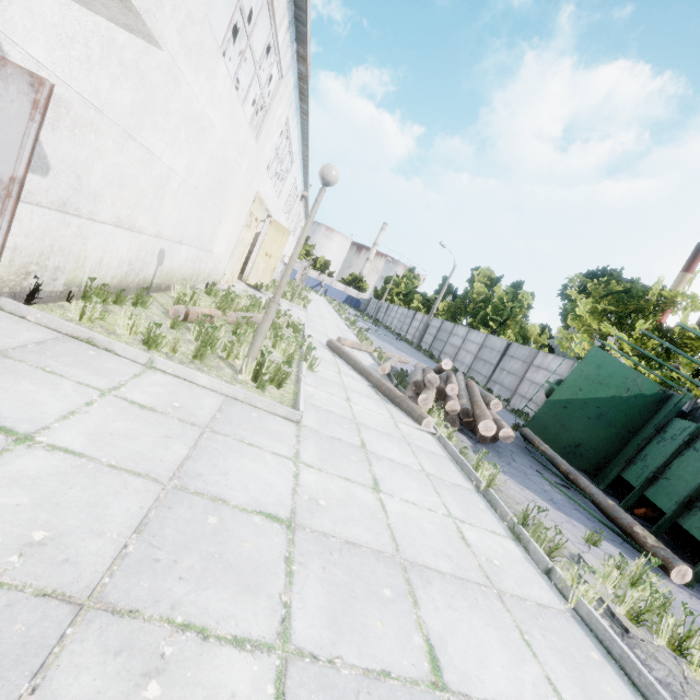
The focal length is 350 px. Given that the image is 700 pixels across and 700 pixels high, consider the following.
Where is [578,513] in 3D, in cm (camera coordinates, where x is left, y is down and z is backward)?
(-433, 310, -664)

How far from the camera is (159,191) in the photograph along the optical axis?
650 centimetres

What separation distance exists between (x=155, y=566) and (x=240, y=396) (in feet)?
8.88

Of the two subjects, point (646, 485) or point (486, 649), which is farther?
point (646, 485)

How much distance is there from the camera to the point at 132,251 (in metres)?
6.49

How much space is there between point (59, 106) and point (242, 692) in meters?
5.39

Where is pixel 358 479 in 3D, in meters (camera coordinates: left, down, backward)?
(-0.09, 1.50, -4.05)

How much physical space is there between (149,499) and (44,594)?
2.64 feet

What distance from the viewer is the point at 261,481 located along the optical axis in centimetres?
320

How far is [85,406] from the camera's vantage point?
3096 millimetres

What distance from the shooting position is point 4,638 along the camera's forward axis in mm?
1435

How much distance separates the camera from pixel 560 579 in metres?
3.71

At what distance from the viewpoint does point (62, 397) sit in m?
3.07

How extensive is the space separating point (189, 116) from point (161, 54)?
4.85ft

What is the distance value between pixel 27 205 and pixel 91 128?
1251 millimetres

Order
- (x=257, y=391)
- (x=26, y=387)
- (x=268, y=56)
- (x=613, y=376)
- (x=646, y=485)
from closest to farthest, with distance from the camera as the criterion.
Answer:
(x=26, y=387)
(x=257, y=391)
(x=646, y=485)
(x=613, y=376)
(x=268, y=56)

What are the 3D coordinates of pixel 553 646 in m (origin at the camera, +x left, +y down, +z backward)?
(-1.66, 2.42, -2.85)

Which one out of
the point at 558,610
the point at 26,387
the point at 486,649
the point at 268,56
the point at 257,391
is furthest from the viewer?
the point at 268,56

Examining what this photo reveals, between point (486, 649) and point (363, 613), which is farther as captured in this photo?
point (486, 649)

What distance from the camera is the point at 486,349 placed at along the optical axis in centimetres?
2527

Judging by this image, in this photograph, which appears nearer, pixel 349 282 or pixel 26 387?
pixel 26 387

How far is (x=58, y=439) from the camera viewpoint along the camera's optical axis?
2.59m

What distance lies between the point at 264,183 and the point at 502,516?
14.1 metres
